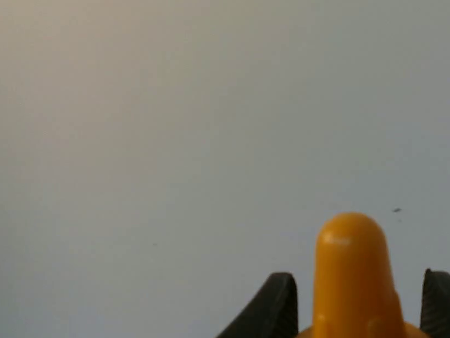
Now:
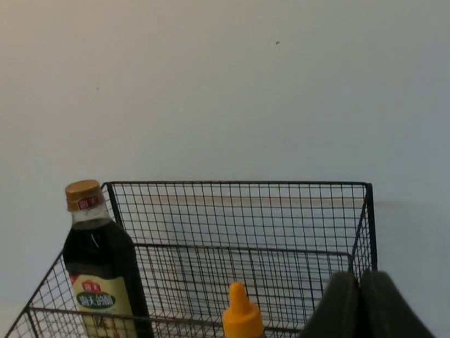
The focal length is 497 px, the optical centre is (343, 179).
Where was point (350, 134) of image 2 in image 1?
out of view
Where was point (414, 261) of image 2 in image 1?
out of view
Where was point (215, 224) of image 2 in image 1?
out of view
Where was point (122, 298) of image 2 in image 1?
out of view
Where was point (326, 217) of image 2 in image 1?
out of view
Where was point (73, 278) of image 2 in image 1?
out of view
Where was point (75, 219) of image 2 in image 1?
out of view
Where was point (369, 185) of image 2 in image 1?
out of view
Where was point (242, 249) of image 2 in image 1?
out of view
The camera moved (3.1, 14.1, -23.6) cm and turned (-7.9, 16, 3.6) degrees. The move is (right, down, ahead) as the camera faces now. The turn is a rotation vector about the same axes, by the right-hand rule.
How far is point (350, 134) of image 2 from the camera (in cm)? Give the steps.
Match in image 1: out of view, so can't triangulate
Estimated depth ≈ 59.7 cm
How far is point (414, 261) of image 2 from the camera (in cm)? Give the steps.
Match in image 1: out of view, so can't triangulate
Estimated depth ≈ 65.0 cm
